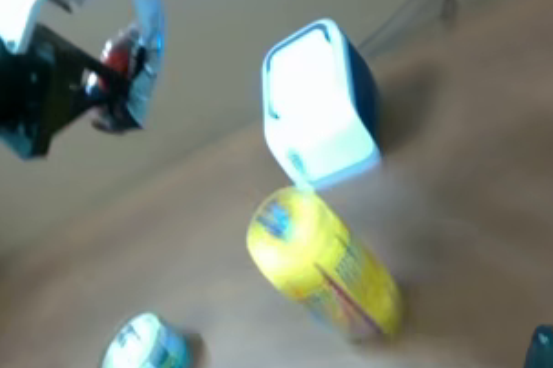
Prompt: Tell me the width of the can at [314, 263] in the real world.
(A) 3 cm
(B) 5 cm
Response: (B) 5 cm

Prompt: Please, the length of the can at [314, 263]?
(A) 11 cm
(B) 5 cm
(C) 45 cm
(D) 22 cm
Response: (A) 11 cm

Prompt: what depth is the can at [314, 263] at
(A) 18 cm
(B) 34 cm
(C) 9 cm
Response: (B) 34 cm

